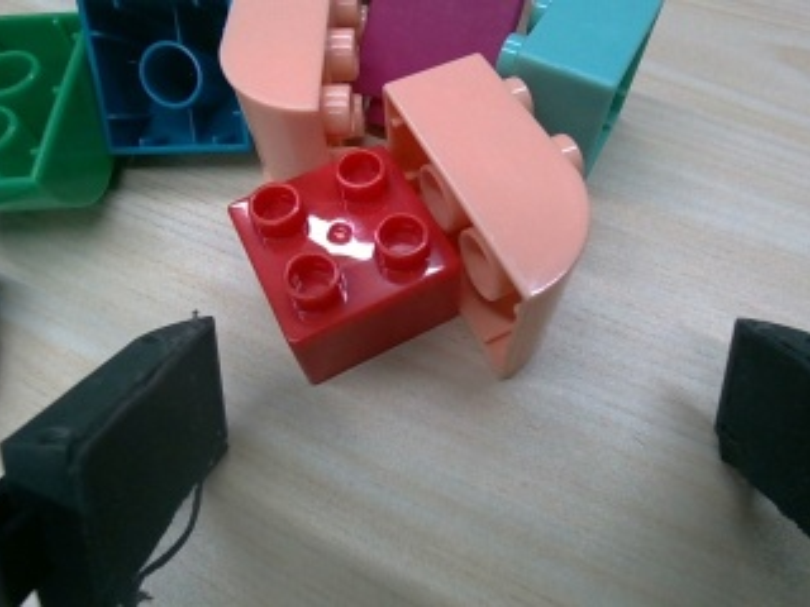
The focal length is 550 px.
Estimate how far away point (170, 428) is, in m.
0.068
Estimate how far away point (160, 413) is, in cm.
6.6
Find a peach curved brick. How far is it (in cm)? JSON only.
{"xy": [287, 49], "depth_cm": 9.9}
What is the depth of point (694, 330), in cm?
10.8
